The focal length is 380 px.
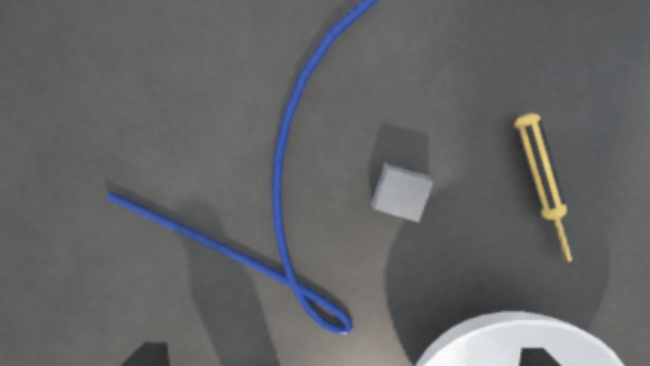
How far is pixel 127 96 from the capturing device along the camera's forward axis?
281 mm

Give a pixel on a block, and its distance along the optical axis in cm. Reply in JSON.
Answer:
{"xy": [402, 192], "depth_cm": 26.1}

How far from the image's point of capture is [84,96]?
282 mm

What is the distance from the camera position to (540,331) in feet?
0.908

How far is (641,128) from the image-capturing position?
0.862 ft

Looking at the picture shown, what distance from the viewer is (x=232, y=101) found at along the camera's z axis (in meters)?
0.277

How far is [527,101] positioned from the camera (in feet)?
0.868

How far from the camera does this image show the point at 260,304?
0.303 metres

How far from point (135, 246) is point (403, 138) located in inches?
8.85

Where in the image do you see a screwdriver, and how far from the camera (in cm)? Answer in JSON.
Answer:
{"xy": [542, 174], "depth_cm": 25.6}

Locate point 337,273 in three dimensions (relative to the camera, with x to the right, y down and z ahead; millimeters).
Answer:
(11, 74, 295)

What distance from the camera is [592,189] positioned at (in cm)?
27.2

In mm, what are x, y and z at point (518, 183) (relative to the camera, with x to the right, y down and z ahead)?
(144, 2, 274)
